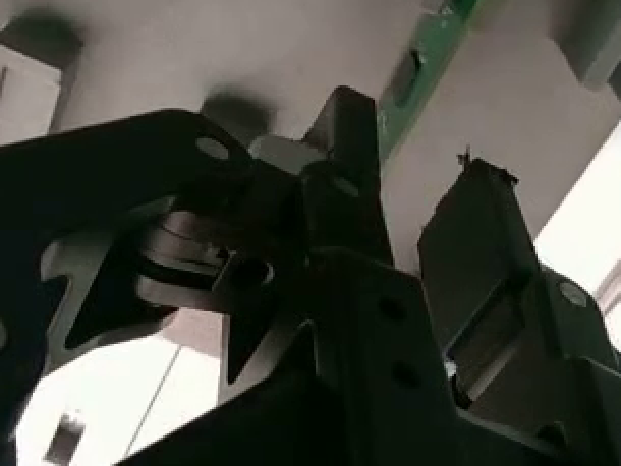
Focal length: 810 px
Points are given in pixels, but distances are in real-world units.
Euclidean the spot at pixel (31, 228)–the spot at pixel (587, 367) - 7 centimeters
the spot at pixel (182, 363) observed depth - 25 centimeters
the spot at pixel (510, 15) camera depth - 17 centimeters
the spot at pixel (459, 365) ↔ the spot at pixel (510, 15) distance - 8 centimeters
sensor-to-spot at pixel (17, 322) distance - 8 centimeters
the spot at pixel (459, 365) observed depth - 13 centimeters
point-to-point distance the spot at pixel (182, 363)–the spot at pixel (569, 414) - 17 centimeters
